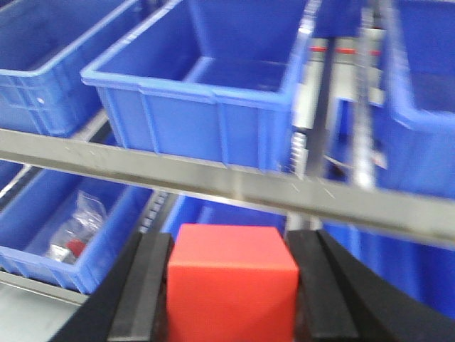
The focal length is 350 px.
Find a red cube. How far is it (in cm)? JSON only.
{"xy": [232, 276], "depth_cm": 9.4}
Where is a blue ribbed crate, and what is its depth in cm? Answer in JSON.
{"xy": [45, 203], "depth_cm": 126.1}
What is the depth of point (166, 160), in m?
0.685
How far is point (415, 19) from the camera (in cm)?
82.1
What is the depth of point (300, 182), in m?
0.624
